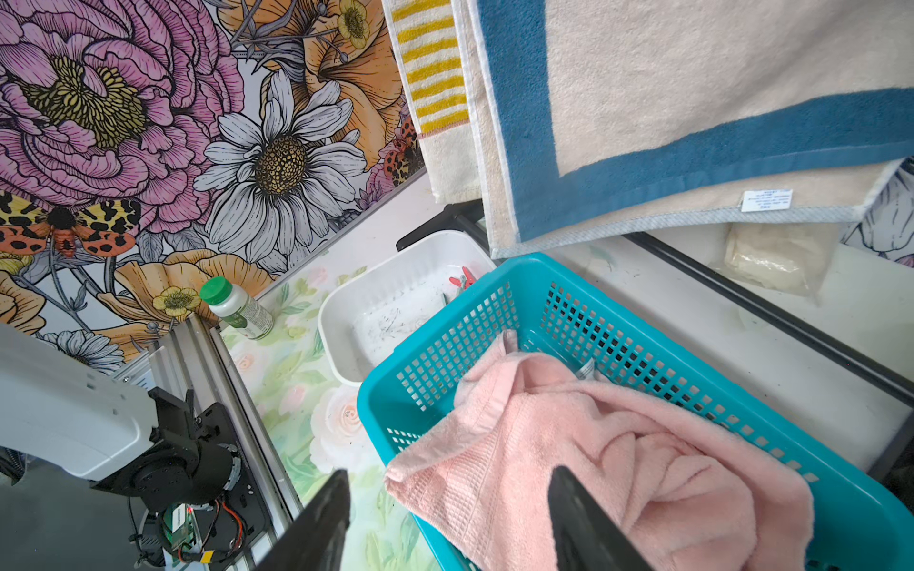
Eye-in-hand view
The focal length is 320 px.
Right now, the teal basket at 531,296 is 12.6 inches from the gripper tips.
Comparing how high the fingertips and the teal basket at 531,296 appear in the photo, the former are lower.
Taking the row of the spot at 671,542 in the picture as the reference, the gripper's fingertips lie above it.
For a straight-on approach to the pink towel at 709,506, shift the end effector 7.8 inches to the right and 6.0 inches down.
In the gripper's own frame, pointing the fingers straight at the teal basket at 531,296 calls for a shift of 3.9 inches to the right and 3.4 inches down.
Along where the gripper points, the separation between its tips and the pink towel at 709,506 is 3.6 inches.
